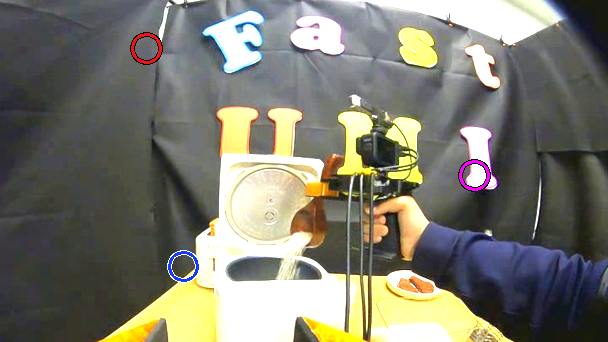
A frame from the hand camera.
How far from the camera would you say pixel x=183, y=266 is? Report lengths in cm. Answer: Roughly 94.6 centimeters from the viewpoint.
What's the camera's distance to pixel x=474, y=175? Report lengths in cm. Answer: Around 100.6 centimeters.
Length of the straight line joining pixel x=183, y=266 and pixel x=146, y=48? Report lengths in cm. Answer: Looks like 109.6 centimeters.
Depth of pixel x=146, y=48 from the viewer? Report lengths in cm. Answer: About 92.5 centimeters.
